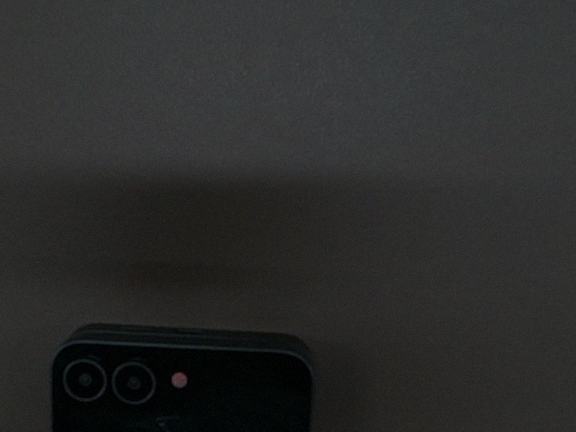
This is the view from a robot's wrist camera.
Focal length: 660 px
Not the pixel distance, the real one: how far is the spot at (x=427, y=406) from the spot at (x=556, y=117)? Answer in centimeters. 8.6 cm.
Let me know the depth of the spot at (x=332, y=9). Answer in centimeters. 17.5 cm.
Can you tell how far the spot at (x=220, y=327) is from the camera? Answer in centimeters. 18.4 cm.
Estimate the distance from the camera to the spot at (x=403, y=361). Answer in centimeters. 18.7 cm.
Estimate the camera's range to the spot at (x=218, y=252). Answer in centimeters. 18.2 cm.
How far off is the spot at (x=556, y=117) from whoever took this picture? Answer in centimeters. 18.1 cm.
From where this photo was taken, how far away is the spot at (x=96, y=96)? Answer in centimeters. 17.5 cm.
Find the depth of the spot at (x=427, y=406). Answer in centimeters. 18.9 cm.
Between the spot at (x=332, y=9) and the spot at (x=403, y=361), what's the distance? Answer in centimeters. 9.7 cm.
